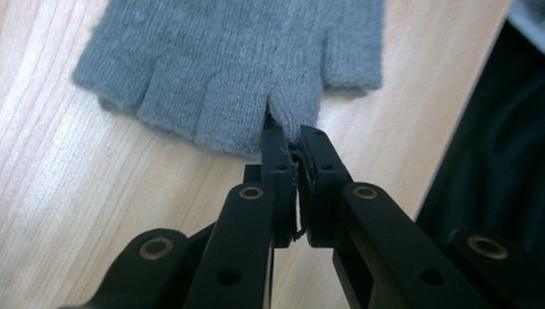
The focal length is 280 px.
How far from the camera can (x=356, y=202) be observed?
0.07 meters

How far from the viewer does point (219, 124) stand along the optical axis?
10.4cm

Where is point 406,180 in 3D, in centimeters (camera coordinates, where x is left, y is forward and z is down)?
(-7.1, 14.6, 1.4)

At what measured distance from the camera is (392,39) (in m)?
0.14

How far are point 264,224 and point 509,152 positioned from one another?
18.6cm

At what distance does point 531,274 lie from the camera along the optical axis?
0.05 meters

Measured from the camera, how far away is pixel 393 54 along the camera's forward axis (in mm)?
143

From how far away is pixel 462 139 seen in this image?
0.579ft

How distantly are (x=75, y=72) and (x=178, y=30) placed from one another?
47 mm

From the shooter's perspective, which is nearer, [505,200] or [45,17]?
[45,17]

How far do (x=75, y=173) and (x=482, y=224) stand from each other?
0.23 metres

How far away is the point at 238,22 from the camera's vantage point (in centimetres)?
12.4

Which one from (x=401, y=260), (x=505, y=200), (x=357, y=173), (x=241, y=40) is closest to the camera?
(x=401, y=260)

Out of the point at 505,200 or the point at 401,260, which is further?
the point at 505,200

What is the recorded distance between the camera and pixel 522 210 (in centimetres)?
16.9

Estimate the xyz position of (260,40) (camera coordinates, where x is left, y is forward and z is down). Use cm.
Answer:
(0.4, 11.0, -4.5)

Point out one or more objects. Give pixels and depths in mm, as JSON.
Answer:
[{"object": "glove", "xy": [238, 58], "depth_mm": 108}]

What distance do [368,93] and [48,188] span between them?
15.4 cm
